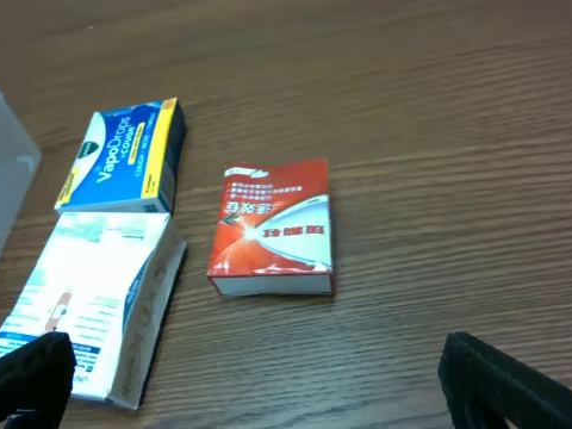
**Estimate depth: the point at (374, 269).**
Close to 23.9 centimeters.

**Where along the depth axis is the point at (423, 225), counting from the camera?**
That's 25.5 centimeters.

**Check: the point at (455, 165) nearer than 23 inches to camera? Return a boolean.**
true

